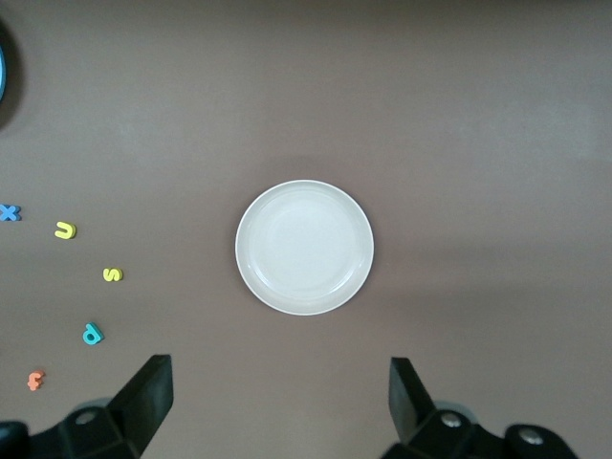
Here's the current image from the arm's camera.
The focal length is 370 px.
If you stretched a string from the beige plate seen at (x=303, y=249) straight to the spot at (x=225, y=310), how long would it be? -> about 15.6cm
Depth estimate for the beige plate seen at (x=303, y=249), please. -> about 54.9cm
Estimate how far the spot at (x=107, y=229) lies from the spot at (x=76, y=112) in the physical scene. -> about 17.4cm
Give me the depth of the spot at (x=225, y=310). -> about 57.1cm
